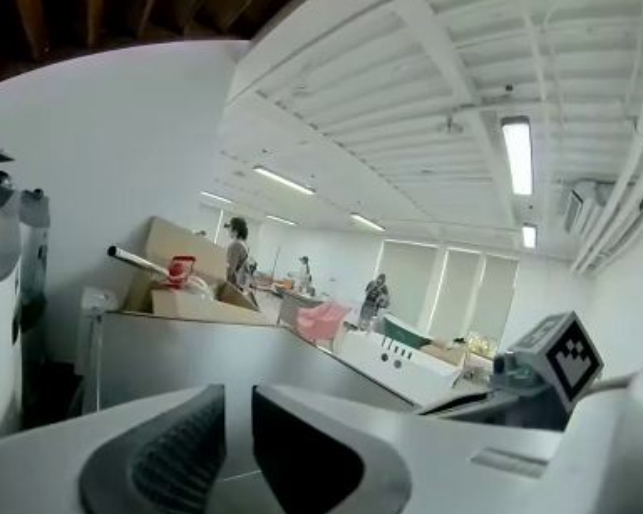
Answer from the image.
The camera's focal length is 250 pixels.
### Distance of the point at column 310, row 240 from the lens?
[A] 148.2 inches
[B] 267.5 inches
[B]

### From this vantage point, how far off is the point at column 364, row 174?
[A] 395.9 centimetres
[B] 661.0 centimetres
[A]

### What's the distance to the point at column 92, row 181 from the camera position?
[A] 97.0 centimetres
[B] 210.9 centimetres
[A]

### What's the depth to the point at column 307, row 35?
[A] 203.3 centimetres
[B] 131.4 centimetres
[B]

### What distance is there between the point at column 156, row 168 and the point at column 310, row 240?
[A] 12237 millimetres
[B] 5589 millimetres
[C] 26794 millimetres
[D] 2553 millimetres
[B]

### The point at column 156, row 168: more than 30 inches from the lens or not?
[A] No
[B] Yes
[B]

